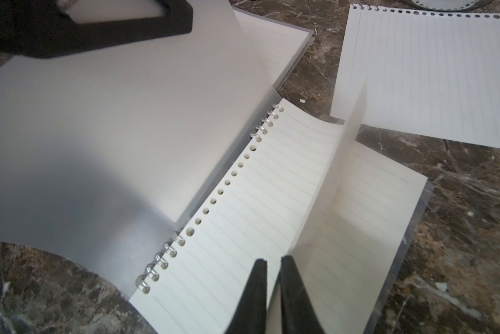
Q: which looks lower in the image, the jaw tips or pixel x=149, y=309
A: Pixel x=149, y=309
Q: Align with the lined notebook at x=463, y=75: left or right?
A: Right
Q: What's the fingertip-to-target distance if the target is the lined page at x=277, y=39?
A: Approx. 0.248m
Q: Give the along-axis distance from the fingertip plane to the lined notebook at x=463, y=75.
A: Approx. 0.159m
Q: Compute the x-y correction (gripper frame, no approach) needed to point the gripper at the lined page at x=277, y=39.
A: Right by 0.003m and up by 0.094m
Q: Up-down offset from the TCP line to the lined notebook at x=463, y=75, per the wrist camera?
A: Up by 0.062m
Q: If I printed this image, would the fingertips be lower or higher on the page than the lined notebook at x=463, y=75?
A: Lower
